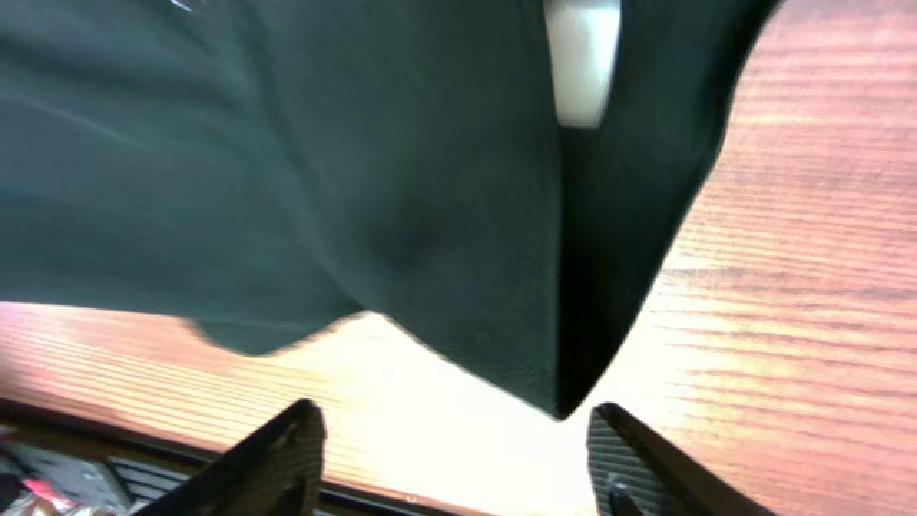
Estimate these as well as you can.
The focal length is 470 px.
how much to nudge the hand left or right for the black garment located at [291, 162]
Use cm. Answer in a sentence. The lateral move that lines the hand up with the black garment located at [291, 162] is 5.6 centimetres to the left.
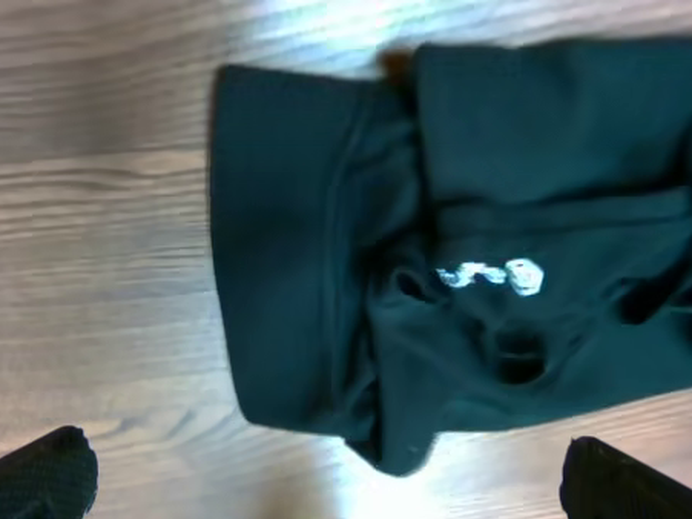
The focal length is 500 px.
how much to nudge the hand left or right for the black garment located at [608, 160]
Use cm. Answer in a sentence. The lateral move that lines the hand up with the black garment is 13.8 centimetres to the right.
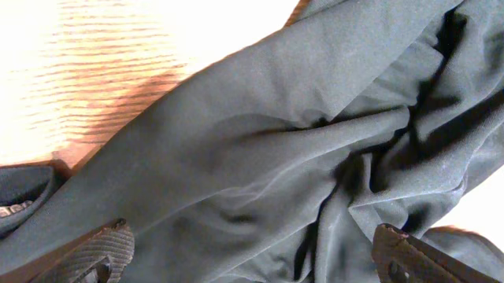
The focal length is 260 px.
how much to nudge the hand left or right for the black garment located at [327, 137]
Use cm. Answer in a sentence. The lateral move that lines the hand up with the black garment located at [327, 137] is 5.4 centimetres to the right.
